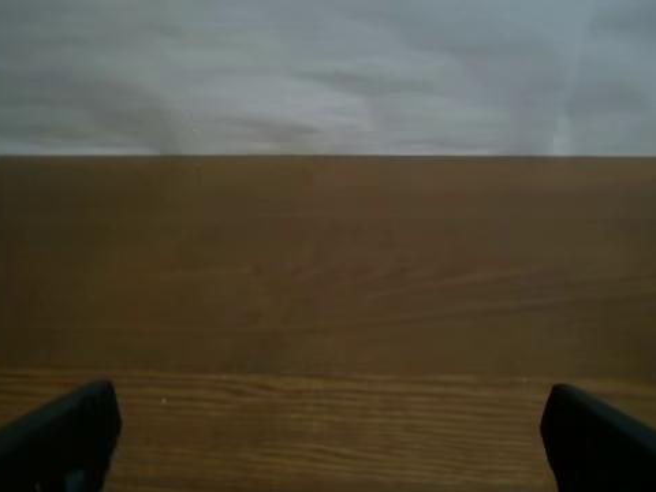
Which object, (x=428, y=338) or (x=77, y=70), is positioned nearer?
(x=428, y=338)

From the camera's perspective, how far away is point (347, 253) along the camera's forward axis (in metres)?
0.424

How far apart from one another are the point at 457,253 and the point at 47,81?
0.558 metres

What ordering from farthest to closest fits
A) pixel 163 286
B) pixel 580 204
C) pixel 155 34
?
pixel 155 34 > pixel 580 204 > pixel 163 286

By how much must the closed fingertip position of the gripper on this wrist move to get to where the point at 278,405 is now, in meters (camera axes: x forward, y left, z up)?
(0.188, 0.032, -0.066)

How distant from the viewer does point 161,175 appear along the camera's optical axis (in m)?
0.577

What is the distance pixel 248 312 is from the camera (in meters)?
0.357

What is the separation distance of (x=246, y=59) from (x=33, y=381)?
0.424 m

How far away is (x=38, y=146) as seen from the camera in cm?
62.6

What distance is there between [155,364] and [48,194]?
0.347 m

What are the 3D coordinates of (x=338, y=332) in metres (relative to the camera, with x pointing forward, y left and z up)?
(0.336, -0.008, -0.066)

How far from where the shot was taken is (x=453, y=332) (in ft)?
1.096

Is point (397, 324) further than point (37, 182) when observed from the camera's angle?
No

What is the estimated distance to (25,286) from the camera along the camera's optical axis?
0.390m

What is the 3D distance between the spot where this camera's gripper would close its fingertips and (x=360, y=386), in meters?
0.208

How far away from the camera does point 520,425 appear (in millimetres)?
268

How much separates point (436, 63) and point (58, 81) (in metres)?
0.487

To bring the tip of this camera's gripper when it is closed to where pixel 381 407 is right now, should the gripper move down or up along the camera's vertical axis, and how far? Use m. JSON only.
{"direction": "down", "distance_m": 0.067}

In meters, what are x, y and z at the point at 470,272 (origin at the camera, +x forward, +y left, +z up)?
(0.396, -0.128, -0.024)

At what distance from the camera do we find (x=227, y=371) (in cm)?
30.7

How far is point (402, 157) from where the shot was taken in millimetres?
610

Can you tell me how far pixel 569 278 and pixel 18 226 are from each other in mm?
558

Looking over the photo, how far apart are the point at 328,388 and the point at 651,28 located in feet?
1.838

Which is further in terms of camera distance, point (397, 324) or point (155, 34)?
point (155, 34)

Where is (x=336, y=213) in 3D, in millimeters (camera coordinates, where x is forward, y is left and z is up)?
(486, -10, 35)

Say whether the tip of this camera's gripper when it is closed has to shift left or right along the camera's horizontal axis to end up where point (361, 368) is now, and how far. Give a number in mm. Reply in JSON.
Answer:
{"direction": "right", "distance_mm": 24}

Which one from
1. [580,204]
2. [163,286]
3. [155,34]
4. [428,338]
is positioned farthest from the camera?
[155,34]
